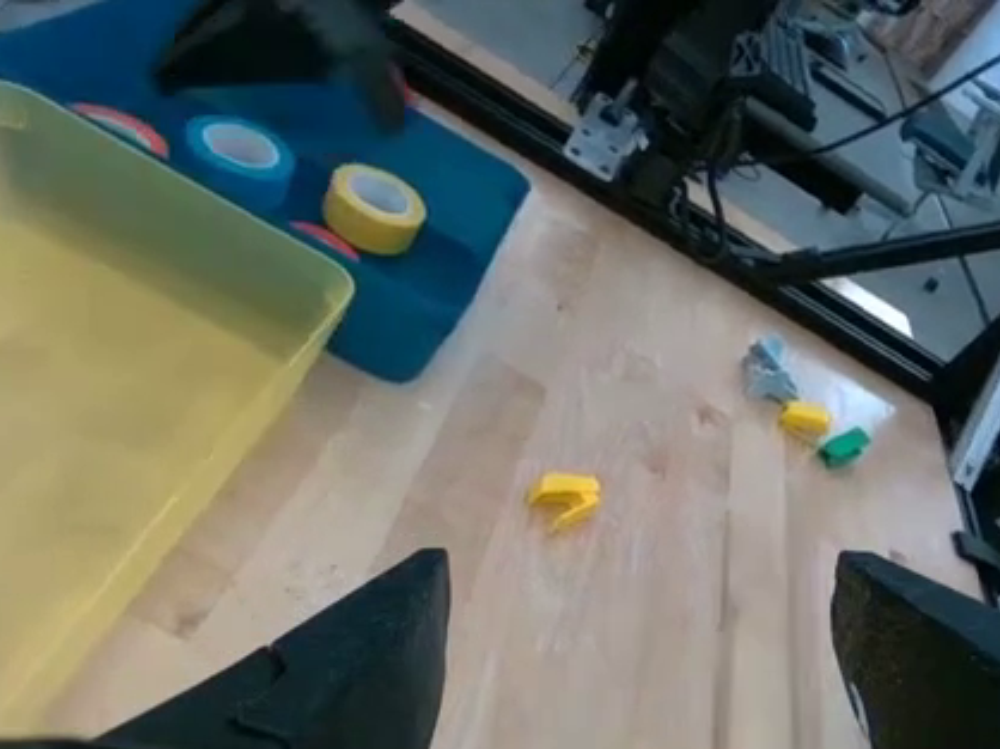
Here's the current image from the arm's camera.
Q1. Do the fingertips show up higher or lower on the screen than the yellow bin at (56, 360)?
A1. In the photo, the fingertips appear lower than the yellow bin at (56, 360).

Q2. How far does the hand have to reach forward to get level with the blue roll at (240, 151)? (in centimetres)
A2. Approx. 39.3 centimetres.

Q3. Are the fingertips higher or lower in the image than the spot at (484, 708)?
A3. In the image, the fingertips appear higher than the spot at (484, 708).

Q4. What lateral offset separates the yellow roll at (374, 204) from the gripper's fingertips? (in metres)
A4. Around 0.131 metres to the left.

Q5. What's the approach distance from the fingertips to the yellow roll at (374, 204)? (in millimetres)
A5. Roughly 413 millimetres ahead of the tips.

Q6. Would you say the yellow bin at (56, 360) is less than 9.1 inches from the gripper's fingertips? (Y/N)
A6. N.

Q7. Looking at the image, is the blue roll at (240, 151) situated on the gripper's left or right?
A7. Left.

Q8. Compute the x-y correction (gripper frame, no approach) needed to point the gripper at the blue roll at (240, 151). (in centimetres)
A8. To center the blue roll at (240, 151) on the tool axis, the gripper moves 20.5 centimetres to the left and 5.9 centimetres up.

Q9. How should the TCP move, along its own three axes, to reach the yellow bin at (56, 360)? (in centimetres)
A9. Move 23.7 centimetres to the left, 2.9 centimetres down and 23.6 centimetres forward.

